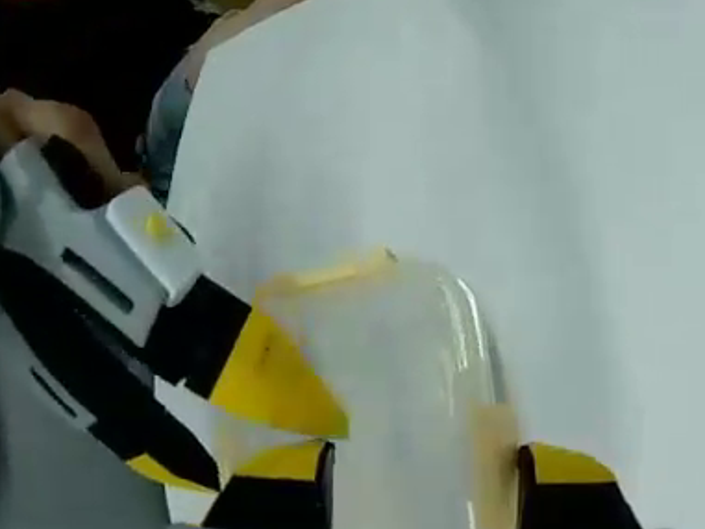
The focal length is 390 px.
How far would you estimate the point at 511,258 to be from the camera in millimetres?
193

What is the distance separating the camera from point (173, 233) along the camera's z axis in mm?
104

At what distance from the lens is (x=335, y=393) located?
8.40 inches

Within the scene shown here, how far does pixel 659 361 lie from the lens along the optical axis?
5.66 inches

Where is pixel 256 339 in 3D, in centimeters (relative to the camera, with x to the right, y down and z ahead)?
(-2.8, 2.1, 10.7)

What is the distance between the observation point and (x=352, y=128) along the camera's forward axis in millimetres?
264

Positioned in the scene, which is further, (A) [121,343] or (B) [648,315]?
(B) [648,315]

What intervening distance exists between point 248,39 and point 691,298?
463 millimetres

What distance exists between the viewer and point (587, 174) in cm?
18.7

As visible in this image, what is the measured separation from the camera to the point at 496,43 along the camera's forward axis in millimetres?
239

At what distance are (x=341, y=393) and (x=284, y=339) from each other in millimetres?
109

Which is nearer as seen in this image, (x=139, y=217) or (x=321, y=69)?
(x=139, y=217)

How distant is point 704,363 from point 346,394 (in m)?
0.20

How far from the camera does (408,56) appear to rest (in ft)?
0.88

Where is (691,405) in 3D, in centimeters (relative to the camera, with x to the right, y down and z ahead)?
(16.3, 7.4, 12.9)

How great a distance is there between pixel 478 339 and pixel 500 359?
0.02 metres

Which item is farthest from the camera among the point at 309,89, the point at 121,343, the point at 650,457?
the point at 309,89

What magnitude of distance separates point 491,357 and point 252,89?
1.012ft

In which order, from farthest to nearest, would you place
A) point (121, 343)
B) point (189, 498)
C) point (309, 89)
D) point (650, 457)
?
point (309, 89), point (189, 498), point (650, 457), point (121, 343)

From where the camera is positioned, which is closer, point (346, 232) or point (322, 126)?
point (346, 232)

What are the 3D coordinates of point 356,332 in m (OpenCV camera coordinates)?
(0.002, 0.038, 0.218)

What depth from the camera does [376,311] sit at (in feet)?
0.71

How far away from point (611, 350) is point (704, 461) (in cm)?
8.5
